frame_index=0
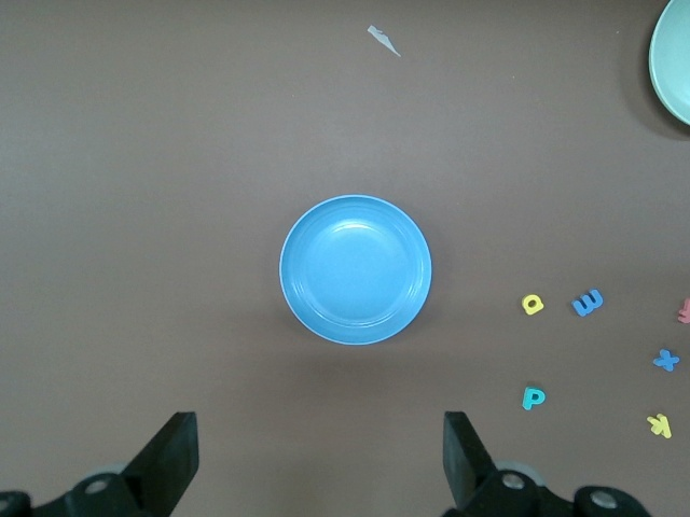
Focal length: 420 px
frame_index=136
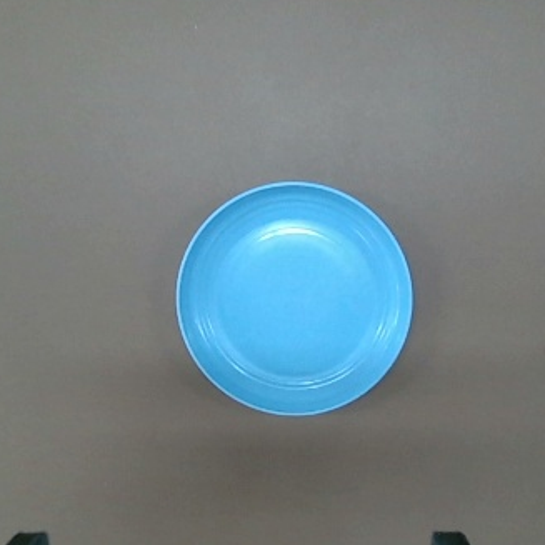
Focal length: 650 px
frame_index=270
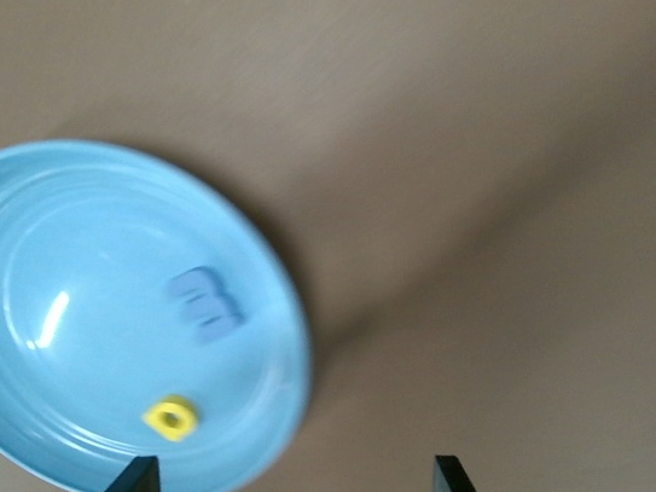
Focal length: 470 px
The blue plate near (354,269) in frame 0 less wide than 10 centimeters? nope
